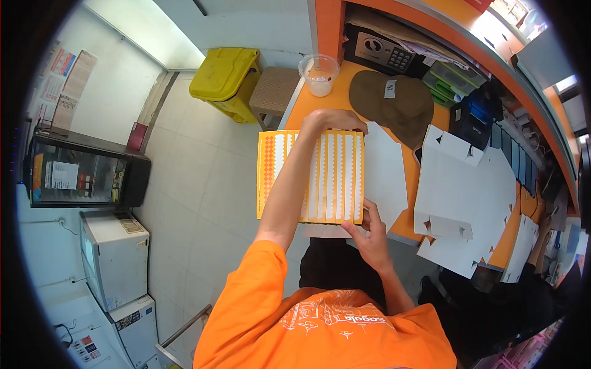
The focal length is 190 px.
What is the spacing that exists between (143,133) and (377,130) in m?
2.487

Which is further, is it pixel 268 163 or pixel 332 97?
pixel 332 97

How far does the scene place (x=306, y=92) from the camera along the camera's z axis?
1.517 ft

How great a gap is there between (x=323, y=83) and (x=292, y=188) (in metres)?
0.327

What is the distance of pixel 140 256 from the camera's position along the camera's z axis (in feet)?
4.356

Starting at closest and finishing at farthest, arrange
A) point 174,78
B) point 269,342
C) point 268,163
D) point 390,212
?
point 269,342, point 268,163, point 390,212, point 174,78

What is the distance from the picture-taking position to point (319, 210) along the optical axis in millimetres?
333

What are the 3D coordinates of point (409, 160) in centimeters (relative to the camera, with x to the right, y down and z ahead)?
(26.4, -6.4, 43.3)

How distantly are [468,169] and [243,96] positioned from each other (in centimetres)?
112.3

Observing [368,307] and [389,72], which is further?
[389,72]

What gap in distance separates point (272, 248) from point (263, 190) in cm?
12.9

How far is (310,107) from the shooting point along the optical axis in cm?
46.3

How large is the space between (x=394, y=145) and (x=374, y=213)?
22.1cm

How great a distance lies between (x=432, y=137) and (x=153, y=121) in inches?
97.51

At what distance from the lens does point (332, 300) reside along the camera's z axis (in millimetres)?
302

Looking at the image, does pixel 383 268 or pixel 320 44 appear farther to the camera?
pixel 320 44

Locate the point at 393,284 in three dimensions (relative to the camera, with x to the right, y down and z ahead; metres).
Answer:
(0.168, 0.192, 0.301)

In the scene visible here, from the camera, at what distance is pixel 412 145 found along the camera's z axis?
42.9 centimetres

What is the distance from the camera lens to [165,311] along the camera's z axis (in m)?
1.446

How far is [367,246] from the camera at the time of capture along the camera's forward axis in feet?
0.962

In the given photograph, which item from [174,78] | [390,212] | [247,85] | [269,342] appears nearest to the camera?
[269,342]

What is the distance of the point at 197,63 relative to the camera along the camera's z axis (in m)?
1.478

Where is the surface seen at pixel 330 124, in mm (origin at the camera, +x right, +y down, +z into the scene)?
(39, -104, 307)
